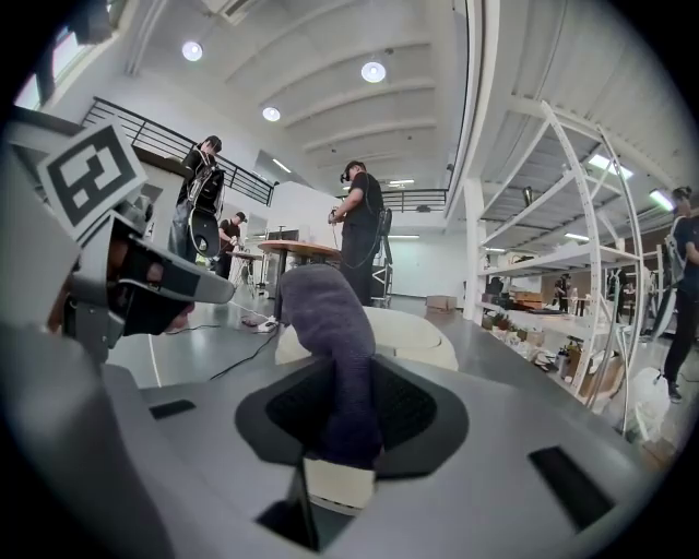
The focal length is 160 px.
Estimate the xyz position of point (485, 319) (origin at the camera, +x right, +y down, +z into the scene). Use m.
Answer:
(2.024, 0.687, 2.013)

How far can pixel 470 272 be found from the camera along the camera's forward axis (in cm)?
220.9

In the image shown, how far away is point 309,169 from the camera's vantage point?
6.629 m

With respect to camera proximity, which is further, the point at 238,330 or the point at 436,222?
the point at 436,222

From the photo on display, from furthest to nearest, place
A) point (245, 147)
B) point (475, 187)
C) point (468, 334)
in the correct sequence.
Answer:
point (245, 147), point (475, 187), point (468, 334)

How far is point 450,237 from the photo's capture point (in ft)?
16.975

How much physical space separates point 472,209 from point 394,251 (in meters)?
3.698

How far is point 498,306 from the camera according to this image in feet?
4.475

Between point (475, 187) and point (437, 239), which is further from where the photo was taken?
point (437, 239)

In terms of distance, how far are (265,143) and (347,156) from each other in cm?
330.9

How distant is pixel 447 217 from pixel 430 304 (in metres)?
2.893

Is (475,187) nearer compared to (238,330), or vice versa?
(238,330)

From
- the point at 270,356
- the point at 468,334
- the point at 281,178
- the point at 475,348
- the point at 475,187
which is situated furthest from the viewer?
the point at 281,178

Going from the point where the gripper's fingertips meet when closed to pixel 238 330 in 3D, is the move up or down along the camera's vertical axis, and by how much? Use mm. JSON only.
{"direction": "down", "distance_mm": 387}

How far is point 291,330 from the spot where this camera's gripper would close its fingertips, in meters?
0.096

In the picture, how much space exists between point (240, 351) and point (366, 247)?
120.4 cm

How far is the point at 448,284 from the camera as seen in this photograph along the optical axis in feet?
16.662

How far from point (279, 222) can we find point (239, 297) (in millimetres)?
3110

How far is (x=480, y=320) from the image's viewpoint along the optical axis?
6.600 feet

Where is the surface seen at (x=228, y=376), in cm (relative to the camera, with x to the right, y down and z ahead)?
(-52.6, 44.5, 54.9)

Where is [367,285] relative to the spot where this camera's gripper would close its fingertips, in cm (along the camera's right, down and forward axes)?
(16.3, 5.5, 137.2)

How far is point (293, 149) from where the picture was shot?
5.626 metres

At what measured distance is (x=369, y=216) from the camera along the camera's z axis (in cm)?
141.3

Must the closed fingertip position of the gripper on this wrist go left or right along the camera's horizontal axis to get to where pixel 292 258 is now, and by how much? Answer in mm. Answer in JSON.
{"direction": "left", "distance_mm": 974}

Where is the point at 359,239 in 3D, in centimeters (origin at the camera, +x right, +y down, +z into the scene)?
(8.4, -29.5, 141.0)

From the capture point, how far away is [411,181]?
696.0 cm

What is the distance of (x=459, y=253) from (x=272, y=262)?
5.611m
